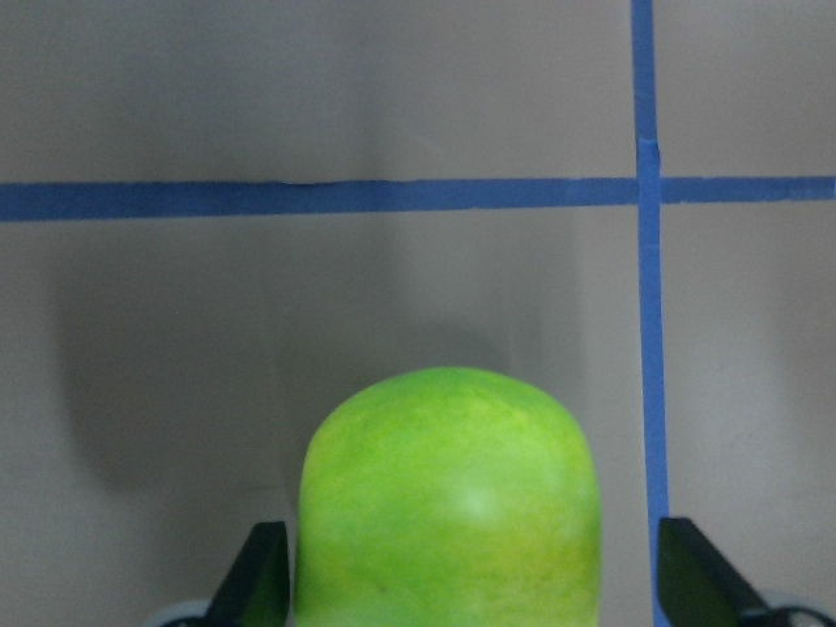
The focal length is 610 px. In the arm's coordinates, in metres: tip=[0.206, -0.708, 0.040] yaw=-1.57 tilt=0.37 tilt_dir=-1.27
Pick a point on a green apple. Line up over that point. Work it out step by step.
Green apple: at (451, 499)
Where the gripper would land: (468, 533)
Gap right in the image ≈ -0.012 m
Gap up in the image ≈ 0.016 m
Image right, in the arm's axes = (cos(yaw), sin(yaw)) = (cos(-1.57), sin(-1.57)) = (0.001, -1.000)
Image up, in the arm's axes = (-sin(yaw), cos(yaw)) = (1.000, 0.001)
Move = gap right × image right + gap up × image up = -0.012 × (0.001, -1.000) + 0.016 × (1.000, 0.001) = (0.016, 0.012) m
New position = tip + move = (0.206, -0.708) + (0.016, 0.012) = (0.222, -0.696) m
Distance to move = √(0.016² + 0.012²) = 0.02000 m
Already lined up (within 0.02 m)? 0.02000 ≥ 0.02, so no
